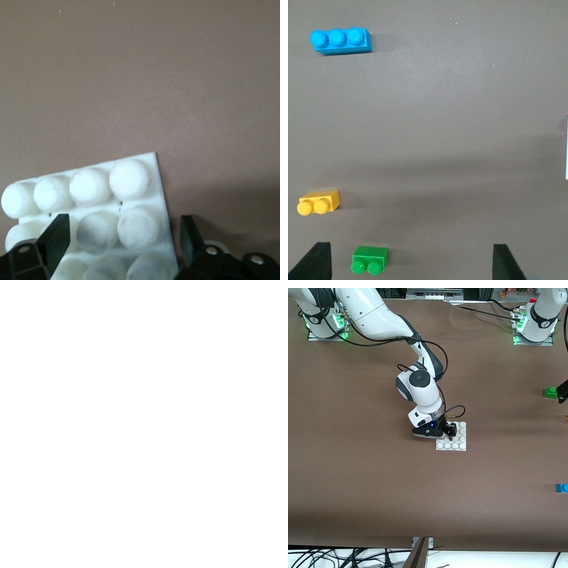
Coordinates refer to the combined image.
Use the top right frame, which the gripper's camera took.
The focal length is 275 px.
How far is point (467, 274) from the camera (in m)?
0.57
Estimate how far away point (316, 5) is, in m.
0.50
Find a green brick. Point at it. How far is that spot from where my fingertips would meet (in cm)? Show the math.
Where the fingertips would meet: pixel (413, 249), depth ≈ 16.4 cm
Green brick: pixel (370, 259), depth ≈ 52.6 cm
Forward = object depth - fingertip depth = 52.6 - 16.4 = 36.2 cm
Right of the fingertips ≈ -10.6 cm
Down from the fingertips ≈ 15.7 cm
Distance = √(forward² + right² + down²) = √(36.2² + (-10.6)² + 15.7²) = 40.9 cm
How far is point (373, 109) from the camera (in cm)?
52.6
